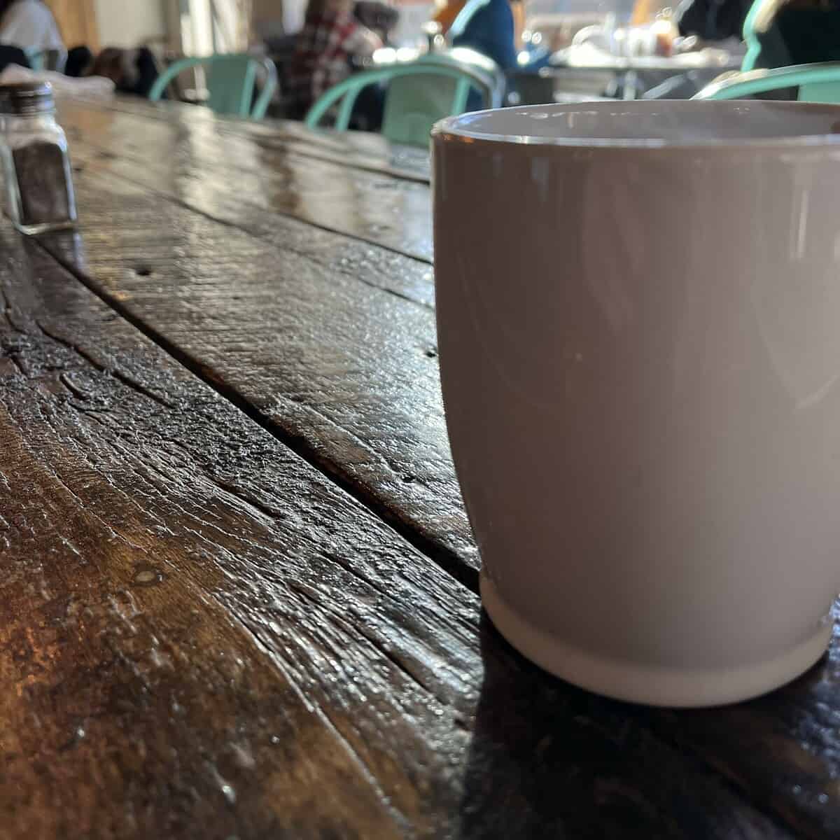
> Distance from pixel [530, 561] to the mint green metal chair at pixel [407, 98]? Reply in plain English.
The distance is about 198.1 centimeters.
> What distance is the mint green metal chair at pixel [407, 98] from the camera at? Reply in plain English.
Roughly 291.1 centimeters.
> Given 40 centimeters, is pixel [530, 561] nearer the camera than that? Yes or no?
no
